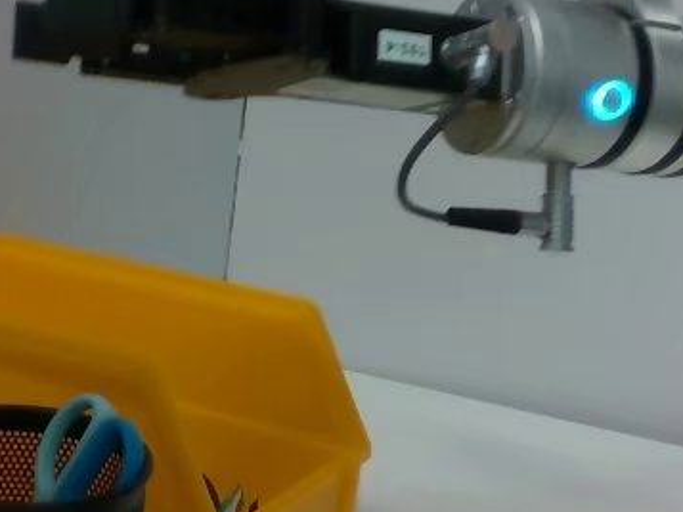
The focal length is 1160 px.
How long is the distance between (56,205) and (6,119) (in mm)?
73

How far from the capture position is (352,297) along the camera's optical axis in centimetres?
86.6

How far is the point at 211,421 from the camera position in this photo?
0.53 metres

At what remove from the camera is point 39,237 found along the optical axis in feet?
2.09

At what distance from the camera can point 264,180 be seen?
0.87 meters

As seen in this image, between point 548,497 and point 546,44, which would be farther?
point 548,497

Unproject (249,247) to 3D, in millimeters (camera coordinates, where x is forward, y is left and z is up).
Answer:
(883, 69, 6)

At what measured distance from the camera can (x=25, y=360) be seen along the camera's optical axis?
41.9cm

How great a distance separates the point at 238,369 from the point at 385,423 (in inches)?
9.89

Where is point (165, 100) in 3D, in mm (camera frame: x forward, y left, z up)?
(750, 114, 102)

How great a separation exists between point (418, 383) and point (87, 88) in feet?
1.13

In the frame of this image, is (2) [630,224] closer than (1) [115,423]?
No

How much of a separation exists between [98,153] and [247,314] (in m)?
0.21

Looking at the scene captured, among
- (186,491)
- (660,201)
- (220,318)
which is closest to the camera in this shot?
(186,491)

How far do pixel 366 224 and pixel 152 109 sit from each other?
0.20 meters

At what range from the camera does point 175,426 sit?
15.58 inches

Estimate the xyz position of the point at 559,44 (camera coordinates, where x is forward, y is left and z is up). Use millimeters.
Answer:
(386, -70, 69)

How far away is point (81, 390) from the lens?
1.350 ft

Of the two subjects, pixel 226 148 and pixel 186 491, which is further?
pixel 226 148

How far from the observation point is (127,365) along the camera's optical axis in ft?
1.31

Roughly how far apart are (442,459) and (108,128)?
28.0 centimetres

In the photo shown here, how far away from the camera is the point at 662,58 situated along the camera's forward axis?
406mm

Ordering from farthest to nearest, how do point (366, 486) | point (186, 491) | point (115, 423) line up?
point (366, 486)
point (186, 491)
point (115, 423)
